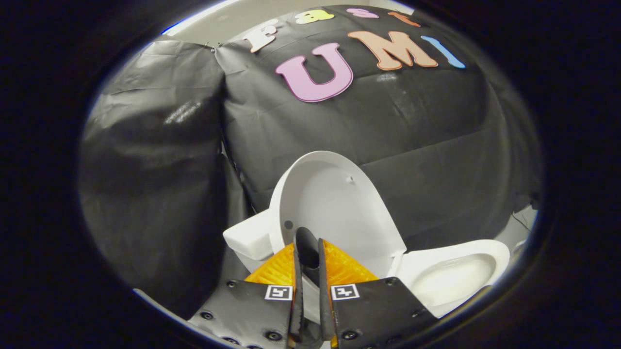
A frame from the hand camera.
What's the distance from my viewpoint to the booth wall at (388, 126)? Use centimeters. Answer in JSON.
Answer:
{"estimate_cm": 48.5}
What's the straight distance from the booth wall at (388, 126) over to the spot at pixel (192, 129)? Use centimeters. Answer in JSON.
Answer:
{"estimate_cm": 72.2}
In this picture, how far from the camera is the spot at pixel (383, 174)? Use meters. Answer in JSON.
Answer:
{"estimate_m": 0.528}
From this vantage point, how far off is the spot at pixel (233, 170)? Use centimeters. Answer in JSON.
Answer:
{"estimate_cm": 67.3}
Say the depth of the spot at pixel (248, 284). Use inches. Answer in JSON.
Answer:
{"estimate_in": 2.5}
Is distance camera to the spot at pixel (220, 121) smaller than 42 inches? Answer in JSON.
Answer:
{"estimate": true}
